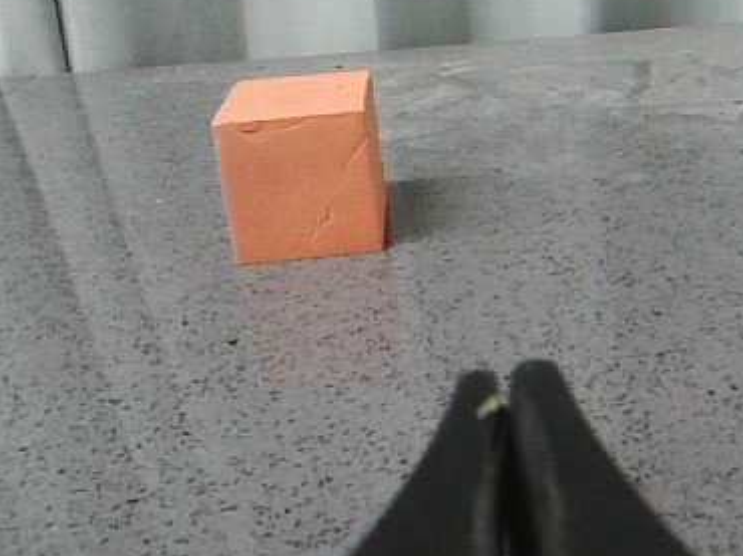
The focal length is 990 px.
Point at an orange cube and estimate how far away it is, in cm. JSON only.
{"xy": [298, 139], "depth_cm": 39.0}
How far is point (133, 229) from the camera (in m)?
0.448
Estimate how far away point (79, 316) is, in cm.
37.4
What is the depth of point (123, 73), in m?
0.718
